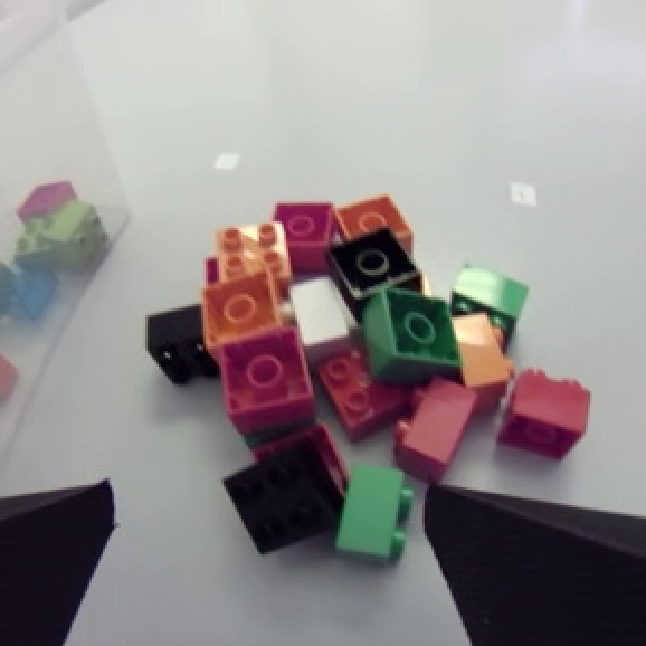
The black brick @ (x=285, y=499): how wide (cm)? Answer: 3.5 cm
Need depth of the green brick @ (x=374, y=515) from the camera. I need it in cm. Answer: 16.7 cm
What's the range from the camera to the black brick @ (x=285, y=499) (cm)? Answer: 16.8 cm
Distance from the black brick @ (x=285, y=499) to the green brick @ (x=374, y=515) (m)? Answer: 0.032 m
